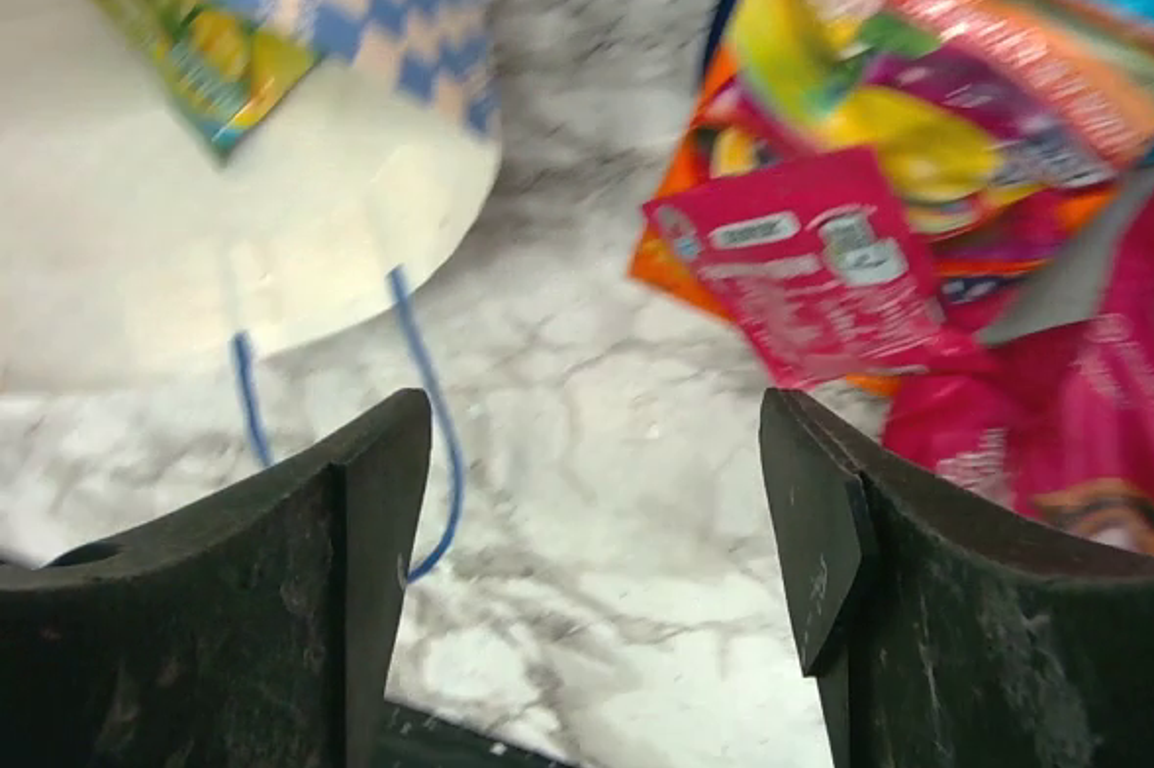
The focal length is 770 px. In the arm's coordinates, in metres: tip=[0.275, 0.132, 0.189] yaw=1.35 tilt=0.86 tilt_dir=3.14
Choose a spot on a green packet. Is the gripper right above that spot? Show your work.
Green packet: at (228, 67)
Spot straight below the gripper: (707, 329)
Offset right in the picture ~ -0.204 m
Offset up in the picture ~ 0.111 m
Picture right, in the arm's axes = (cos(yaw), sin(yaw)) = (cos(1.35), sin(1.35)) = (0.219, 0.976)
Picture up, in the arm's axes = (-sin(yaw), cos(yaw)) = (-0.976, 0.219)
Move = offset right * picture right + offset up * picture up = -0.204 * (0.219, 0.976) + 0.111 * (-0.976, 0.219) = (-0.153, -0.175) m
Target = tip + move = (0.275, 0.132) + (-0.153, -0.175) = (0.122, -0.043) m
Length of the move = sqrt((-0.153)**2 + (-0.175)**2) = 0.232 m
Lined up (within 0.02 m)? 0.232 >= 0.02, so no
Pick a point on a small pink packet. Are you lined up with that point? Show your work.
Small pink packet: at (804, 243)
Spot straight below the gripper: (707, 329)
Offset right in the picture ~ 0.039 m
Offset up in the picture ~ 0.032 m
Picture right, in the arm's axes = (cos(yaw), sin(yaw)) = (cos(1.35), sin(1.35)) = (0.219, 0.976)
Picture up, in the arm's axes = (-sin(yaw), cos(yaw)) = (-0.976, 0.219)
Move = offset right * picture right + offset up * picture up = 0.039 * (0.219, 0.976) + 0.032 * (-0.976, 0.219) = (-0.023, 0.045) m
Target = tip + move = (0.275, 0.132) + (-0.023, 0.045) = (0.252, 0.177) m
Length of the move = sqrt((-0.023)**2 + 0.045**2) = 0.051 m
Lined up (within 0.02 m)? 0.051 >= 0.02, so no
